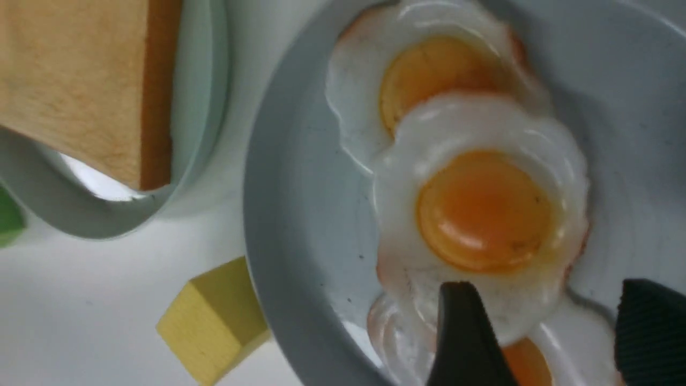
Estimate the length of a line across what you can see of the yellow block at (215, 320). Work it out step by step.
True span ≈ 4.3 cm
Edges: (174, 353), (254, 291)
Apparent span = √((254 - 174)² + (353 - 291)²) = 101 px
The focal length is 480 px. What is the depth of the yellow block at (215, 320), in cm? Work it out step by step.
Distance from the camera = focal length · true span / apparent span = 480 · 4.3 / 101 = 20.4 cm
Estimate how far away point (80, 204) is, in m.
0.265
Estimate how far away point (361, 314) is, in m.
0.202
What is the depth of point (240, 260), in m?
0.219
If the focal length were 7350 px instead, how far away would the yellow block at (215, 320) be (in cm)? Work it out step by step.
Distance from the camera = focal length · true span / apparent span = 7350 · 4.3 / 101 = 312.9 cm
